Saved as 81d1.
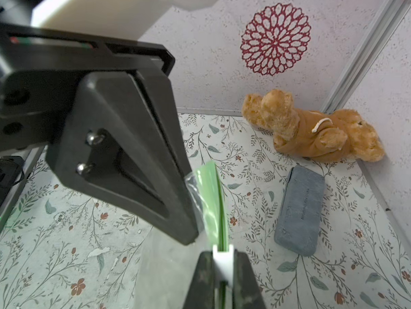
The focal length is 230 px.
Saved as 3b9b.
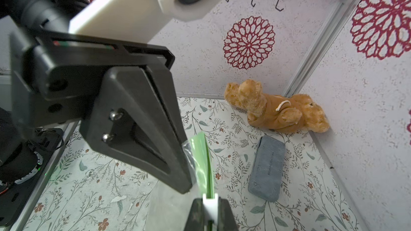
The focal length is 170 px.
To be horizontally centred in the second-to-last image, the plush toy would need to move left.
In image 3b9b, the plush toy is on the right.
